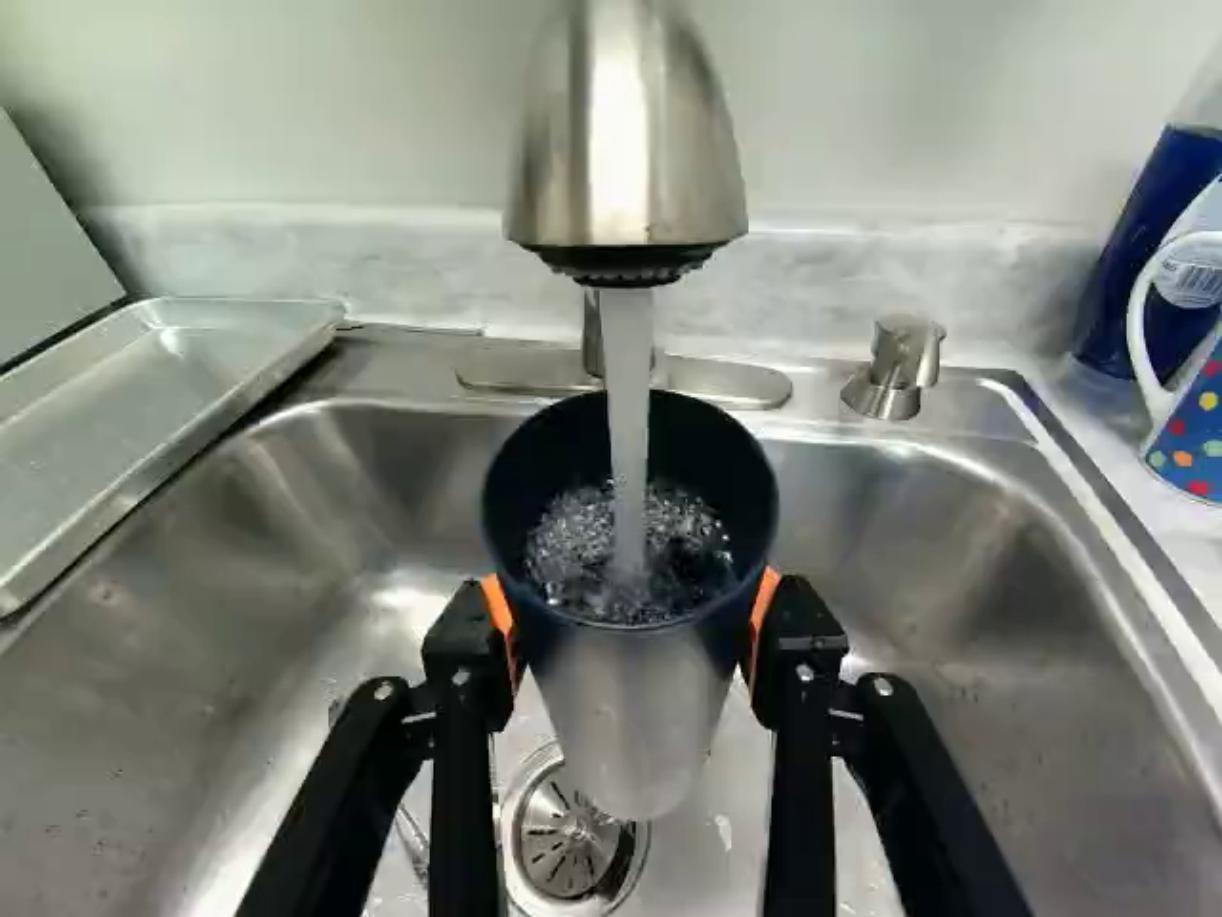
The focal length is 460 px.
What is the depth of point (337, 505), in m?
0.384
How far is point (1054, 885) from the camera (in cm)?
20.9
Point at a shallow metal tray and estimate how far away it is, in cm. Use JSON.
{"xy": [163, 392], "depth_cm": 35.8}
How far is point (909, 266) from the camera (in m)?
0.347
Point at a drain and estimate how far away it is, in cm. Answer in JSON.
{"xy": [568, 841], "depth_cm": 32.9}
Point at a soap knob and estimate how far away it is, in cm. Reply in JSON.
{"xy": [894, 365], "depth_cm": 30.4}
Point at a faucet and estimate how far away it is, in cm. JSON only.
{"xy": [631, 144], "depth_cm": 8.1}
